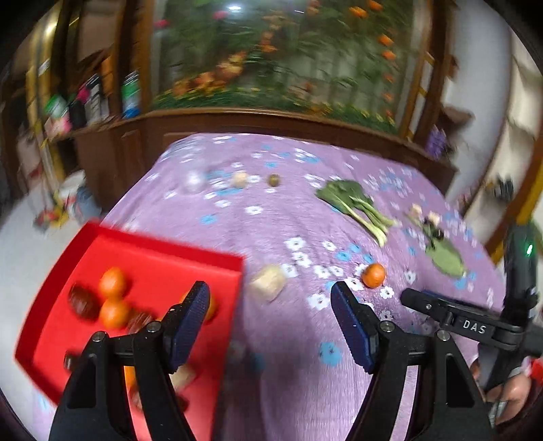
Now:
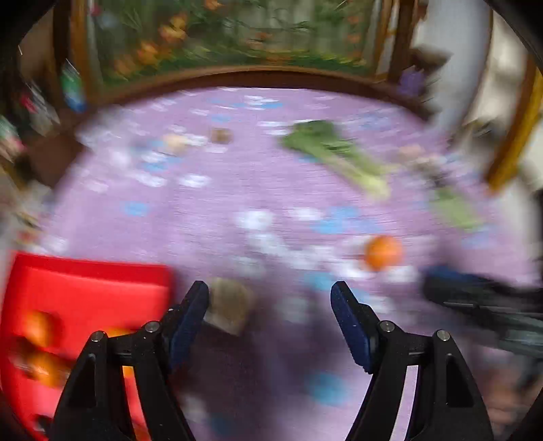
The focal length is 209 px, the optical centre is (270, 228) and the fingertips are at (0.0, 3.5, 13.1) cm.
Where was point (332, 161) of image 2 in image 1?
[352, 212]
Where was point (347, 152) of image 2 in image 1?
[366, 206]
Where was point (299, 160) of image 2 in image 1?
[328, 209]
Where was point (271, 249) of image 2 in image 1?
[301, 262]
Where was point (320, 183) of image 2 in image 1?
[341, 227]
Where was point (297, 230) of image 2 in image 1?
[320, 254]
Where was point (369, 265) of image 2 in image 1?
[363, 282]
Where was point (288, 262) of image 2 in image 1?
[311, 271]
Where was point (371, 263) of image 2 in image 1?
[365, 281]
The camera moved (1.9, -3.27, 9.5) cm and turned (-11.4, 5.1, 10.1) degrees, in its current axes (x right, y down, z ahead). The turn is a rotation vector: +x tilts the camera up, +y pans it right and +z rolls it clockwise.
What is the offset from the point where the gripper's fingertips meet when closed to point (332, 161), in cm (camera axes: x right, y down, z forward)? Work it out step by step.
Same point in image 1: (352, 212)
Lens distortion: small
Without the rotation = (352, 212) rotated by (11.4, -5.1, -10.1) degrees = (326, 157)
Shift in x = 326 - 332 = -6 px, too small to triangulate
Depth by eye: about 25.0 cm
Right of the camera: about 7.8 cm
Down from the camera: about -8.6 cm
From the fingertips = (right, down, depth) - fingertips = (7.8, -8.6, 25.0) - (0.0, 3.5, 13.1) = (7.8, -12.1, 11.9) cm
Would the fingertips close on that exact spot? no
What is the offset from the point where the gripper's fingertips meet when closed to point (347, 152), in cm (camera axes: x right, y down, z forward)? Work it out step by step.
Same point in image 1: (366, 206)
Lens distortion: too large to triangulate
Depth by eye: about 27.7 cm
Right of the camera: about 11.3 cm
Down from the camera: about -11.2 cm
From the fingertips = (right, down, depth) - fingertips = (11.3, -11.2, 27.7) - (0.0, 3.5, 13.1) = (11.3, -14.7, 14.6) cm
Would the fingertips close on that exact spot? no
